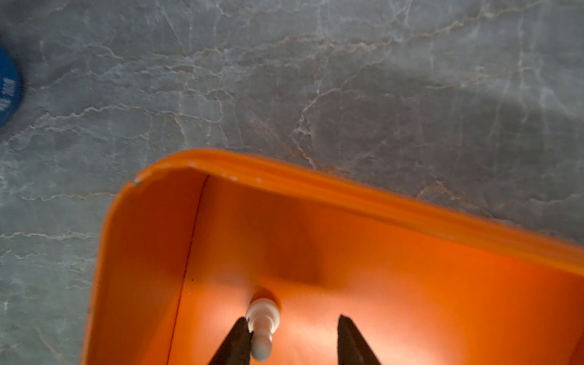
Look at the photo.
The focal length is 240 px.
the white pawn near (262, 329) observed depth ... 0.095 metres.
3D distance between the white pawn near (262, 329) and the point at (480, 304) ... 0.098 metres.
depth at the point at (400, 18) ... 0.101 metres.
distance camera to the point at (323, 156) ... 0.108 metres.
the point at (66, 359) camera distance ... 0.123 metres.
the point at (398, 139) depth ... 0.106 metres.
